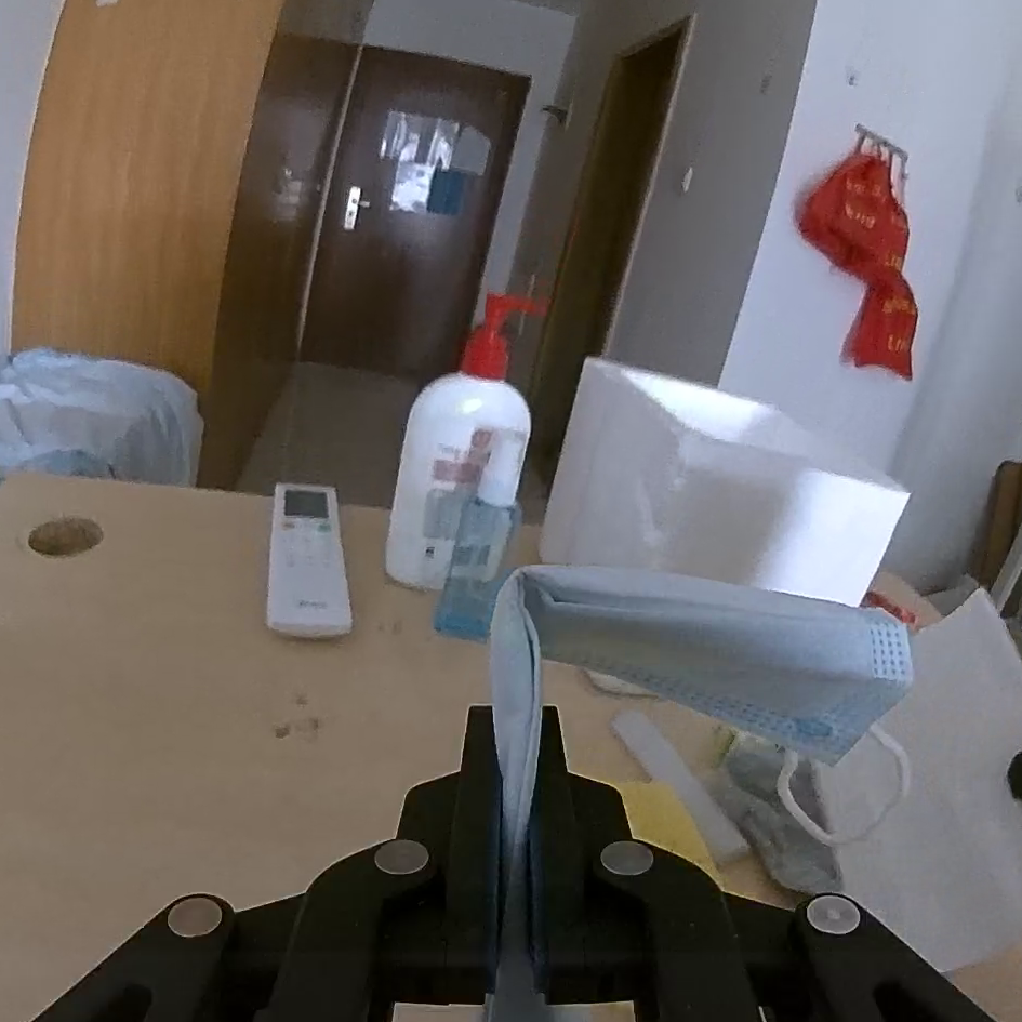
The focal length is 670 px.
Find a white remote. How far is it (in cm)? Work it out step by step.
Position in the image: (308, 574)
Edge pixels: (269, 560), (343, 560)
Size in pixels = 343 - 269 = 74 px
True size: about 4.8 cm
Distance = focal length * true size / size in pixels = 670 * 4.8 / 74 = 43.5 cm
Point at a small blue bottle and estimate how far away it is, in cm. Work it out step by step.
Position in the image: (489, 526)
Edge pixels: (461, 637), (515, 433)
Size in pixels = sqrt((515 - 461)^2 + (637 - 433)^2) = 211 px
True size: about 12.9 cm
Distance = focal length * true size / size in pixels = 670 * 12.9 / 211 = 41.0 cm
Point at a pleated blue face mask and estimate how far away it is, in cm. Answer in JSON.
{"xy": [801, 672], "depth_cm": 11.9}
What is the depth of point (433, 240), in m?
3.669
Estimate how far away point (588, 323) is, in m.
2.859
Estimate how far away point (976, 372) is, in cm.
177.9
